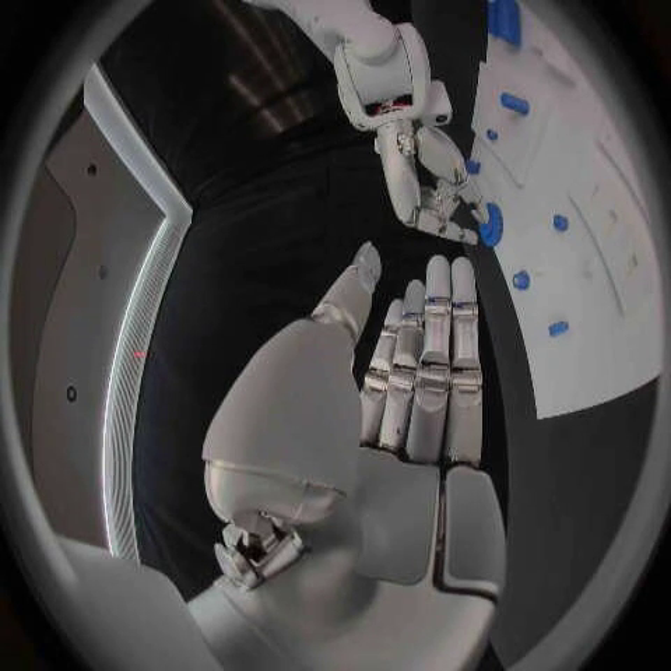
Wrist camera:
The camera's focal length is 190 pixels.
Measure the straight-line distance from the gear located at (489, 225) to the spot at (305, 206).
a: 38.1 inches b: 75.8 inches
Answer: a
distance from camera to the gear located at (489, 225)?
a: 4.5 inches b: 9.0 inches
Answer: b
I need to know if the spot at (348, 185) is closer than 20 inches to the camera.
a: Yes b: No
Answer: b
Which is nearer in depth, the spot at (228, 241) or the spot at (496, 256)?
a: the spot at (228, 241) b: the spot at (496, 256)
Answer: b
